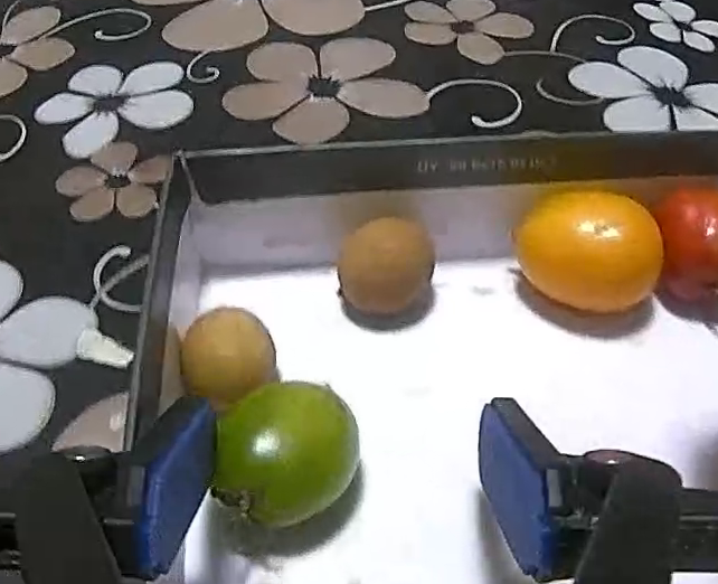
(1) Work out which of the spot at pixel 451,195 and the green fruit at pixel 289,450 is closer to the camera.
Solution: green fruit at pixel 289,450
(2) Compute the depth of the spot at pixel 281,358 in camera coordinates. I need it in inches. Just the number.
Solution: 8.5
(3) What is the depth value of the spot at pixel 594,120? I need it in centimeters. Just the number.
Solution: 29.0
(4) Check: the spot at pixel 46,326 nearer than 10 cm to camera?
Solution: No.
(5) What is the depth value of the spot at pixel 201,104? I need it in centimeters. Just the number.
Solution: 29.4
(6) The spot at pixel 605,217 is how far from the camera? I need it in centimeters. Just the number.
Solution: 20.9
